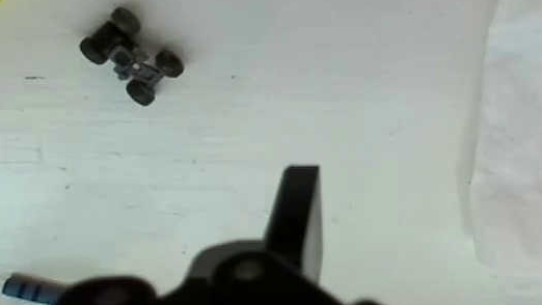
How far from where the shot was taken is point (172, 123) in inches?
14.29

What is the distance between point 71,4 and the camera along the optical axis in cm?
34.6

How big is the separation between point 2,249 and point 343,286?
6.45 inches

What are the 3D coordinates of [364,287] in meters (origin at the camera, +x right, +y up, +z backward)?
(0.048, -0.068, -0.388)

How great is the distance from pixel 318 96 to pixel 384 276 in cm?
10.0

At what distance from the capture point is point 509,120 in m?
0.351

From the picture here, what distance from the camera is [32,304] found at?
1.308ft

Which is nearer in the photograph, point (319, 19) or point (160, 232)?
point (319, 19)

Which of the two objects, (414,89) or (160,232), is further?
(160,232)

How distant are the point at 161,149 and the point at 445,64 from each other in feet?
0.454

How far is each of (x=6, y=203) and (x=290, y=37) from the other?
15.5cm

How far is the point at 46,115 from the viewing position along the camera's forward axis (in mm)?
365

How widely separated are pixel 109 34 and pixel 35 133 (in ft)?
0.211

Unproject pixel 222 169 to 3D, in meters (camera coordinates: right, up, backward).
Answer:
(-0.022, -0.008, -0.370)

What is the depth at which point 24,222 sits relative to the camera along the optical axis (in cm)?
38.5

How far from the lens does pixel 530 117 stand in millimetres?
350

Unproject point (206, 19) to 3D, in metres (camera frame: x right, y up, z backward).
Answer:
(-0.028, 0.060, -0.344)

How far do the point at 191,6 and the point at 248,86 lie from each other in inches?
1.74

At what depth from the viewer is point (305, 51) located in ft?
1.137

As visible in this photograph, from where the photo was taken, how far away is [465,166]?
1.187ft
